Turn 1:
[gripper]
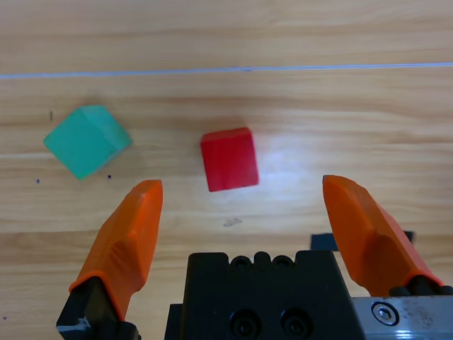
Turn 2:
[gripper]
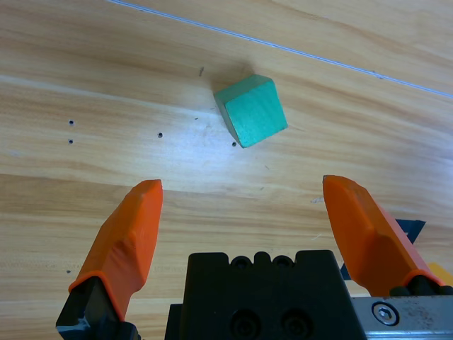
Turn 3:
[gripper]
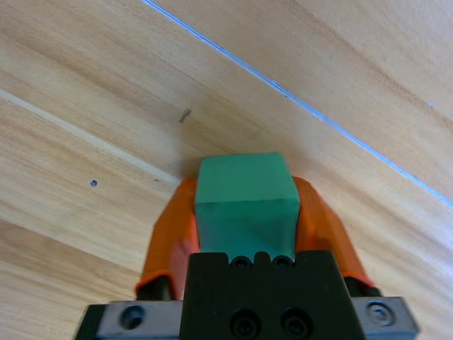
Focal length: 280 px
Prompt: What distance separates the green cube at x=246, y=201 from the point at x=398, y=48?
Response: 0.090m

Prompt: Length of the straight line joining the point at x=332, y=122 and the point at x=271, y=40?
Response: 0.048m

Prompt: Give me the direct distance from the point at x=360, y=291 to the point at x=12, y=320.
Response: 0.247m

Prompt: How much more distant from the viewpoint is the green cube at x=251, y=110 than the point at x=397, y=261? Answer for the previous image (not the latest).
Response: 0.118m

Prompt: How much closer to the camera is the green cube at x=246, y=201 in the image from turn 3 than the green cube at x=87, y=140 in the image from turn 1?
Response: 0.098m

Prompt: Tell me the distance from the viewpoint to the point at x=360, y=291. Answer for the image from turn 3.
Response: 0.084m

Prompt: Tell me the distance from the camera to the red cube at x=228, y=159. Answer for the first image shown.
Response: 0.211m

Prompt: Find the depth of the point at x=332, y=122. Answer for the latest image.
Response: 0.132m

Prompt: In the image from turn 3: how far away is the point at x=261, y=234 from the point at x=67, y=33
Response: 0.114m

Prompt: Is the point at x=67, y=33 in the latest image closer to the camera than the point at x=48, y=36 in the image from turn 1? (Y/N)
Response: Y

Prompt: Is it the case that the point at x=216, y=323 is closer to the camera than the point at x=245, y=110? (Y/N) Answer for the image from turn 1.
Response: Y

